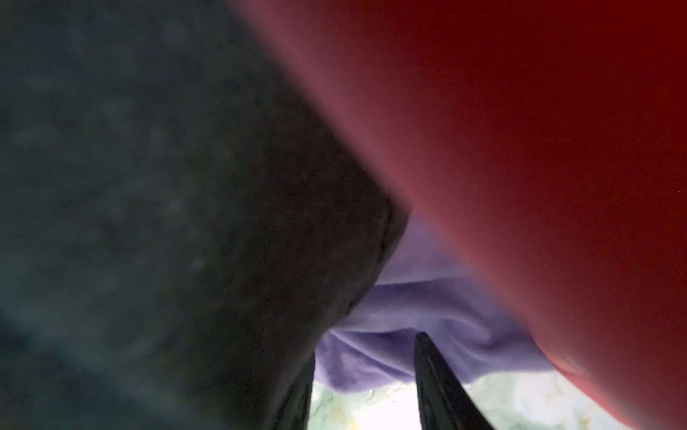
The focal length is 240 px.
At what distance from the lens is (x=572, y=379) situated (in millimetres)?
97

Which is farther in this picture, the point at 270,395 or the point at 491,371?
the point at 491,371

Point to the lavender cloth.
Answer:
(402, 320)

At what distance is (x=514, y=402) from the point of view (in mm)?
106

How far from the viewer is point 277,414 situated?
6.2 cm

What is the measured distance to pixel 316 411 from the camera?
0.133m

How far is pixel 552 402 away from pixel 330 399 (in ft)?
0.339

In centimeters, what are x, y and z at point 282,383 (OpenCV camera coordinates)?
(-2.2, 4.4, 6.5)

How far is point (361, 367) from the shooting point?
4.41 inches

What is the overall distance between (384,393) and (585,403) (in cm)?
8.5

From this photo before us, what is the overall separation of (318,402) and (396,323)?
3.01 inches

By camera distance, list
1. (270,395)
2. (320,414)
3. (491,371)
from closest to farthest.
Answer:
(270,395)
(491,371)
(320,414)

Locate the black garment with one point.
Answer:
(186, 223)

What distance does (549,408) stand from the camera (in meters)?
0.102

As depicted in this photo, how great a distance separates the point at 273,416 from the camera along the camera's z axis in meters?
0.061

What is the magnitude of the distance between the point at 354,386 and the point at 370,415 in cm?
2.2

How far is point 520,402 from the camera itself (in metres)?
0.105

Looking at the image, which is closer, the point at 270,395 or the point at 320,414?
the point at 270,395

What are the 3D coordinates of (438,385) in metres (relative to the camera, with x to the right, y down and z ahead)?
(0.020, 0.044, 0.063)
